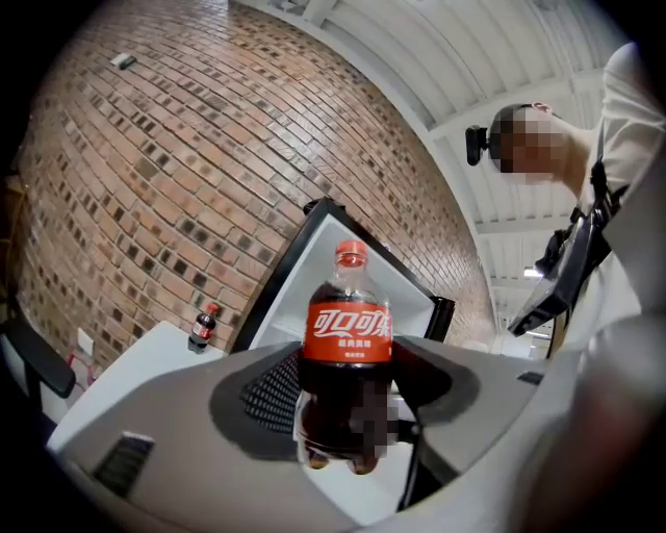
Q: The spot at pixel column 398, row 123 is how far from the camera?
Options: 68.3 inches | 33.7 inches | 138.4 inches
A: 33.7 inches
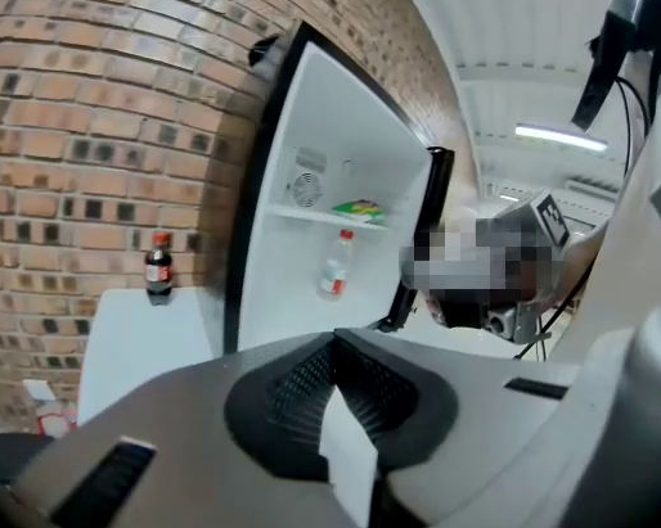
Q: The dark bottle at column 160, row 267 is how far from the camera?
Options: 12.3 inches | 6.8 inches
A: 12.3 inches
